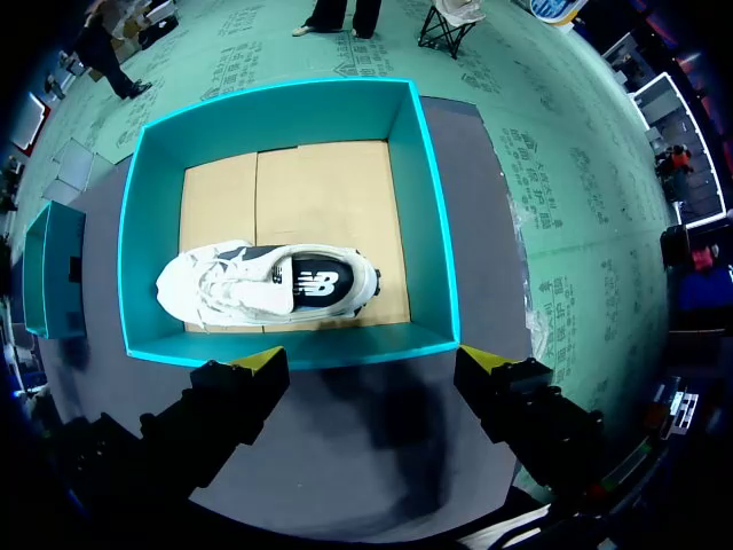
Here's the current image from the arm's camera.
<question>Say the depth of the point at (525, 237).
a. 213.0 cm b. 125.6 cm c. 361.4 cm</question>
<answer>b</answer>
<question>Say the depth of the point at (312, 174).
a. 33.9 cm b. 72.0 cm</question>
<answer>a</answer>
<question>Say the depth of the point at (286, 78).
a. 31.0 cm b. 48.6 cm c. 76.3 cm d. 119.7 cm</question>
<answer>d</answer>
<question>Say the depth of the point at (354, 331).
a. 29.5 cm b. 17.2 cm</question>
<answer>a</answer>
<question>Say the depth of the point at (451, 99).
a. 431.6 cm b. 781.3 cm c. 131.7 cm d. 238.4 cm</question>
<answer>c</answer>
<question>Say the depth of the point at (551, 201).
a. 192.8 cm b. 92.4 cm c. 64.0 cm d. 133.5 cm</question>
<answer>d</answer>
